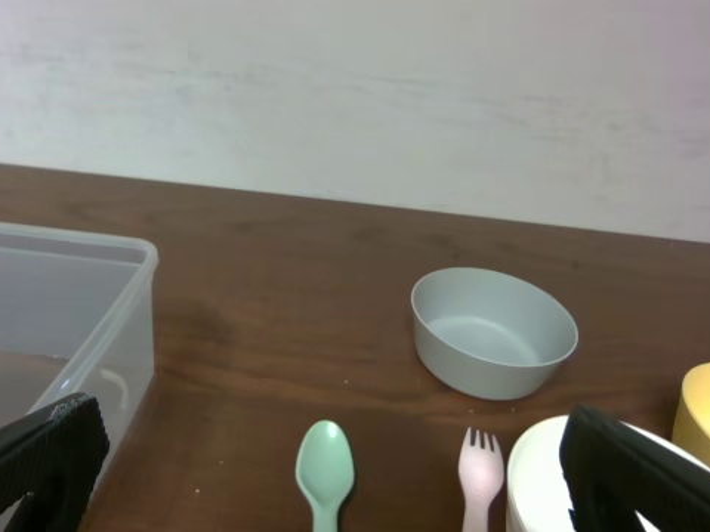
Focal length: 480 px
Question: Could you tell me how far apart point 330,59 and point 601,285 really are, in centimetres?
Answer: 37.0 cm.

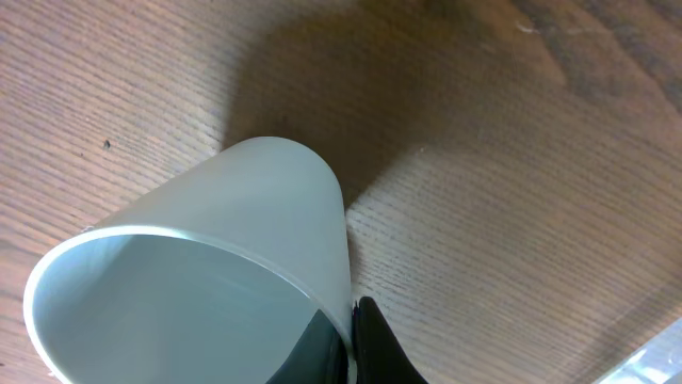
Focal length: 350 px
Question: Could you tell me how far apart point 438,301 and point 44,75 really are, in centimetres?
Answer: 20.3 cm.

